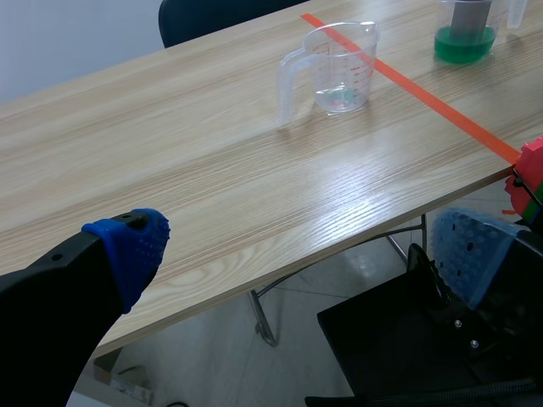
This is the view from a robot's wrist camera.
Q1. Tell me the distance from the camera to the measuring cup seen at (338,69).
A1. 39.1 cm, roughly.

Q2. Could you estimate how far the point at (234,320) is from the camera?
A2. The point at (234,320) sits about 106.0 cm away.

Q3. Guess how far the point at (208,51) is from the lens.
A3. About 64.1 cm.

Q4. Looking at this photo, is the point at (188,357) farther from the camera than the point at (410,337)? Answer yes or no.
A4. Yes.

